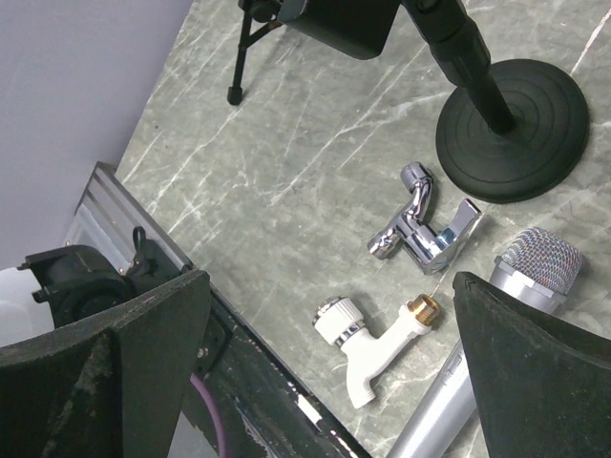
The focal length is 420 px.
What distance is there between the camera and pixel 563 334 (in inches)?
3.23

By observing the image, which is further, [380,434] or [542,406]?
[380,434]

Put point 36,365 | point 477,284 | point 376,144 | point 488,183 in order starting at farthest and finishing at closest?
point 376,144
point 488,183
point 477,284
point 36,365

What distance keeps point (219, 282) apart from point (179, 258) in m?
0.08

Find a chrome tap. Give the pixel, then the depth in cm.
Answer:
(425, 229), 31.2 cm

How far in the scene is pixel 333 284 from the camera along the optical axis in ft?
1.26

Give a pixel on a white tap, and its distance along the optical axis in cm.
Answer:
(368, 343), 33.0 cm

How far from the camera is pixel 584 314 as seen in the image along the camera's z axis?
0.846 feet

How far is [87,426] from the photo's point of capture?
0.09 meters

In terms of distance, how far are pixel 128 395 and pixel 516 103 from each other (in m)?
0.30

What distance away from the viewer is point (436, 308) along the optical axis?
30.9 cm

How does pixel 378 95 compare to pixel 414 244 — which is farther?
pixel 378 95

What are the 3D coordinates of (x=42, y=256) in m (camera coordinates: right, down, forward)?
(-0.243, 0.025, 0.408)

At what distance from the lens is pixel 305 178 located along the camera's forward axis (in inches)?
16.57

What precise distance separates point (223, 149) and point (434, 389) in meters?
0.36

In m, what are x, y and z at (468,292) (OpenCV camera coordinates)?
(0.051, 0.020, 0.126)

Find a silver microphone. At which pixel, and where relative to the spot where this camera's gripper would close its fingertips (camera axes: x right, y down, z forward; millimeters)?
(525, 277), offset (127, 12, 95)

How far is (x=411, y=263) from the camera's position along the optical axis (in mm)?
339

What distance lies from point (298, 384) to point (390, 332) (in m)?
0.13

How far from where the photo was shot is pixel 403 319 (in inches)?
12.29
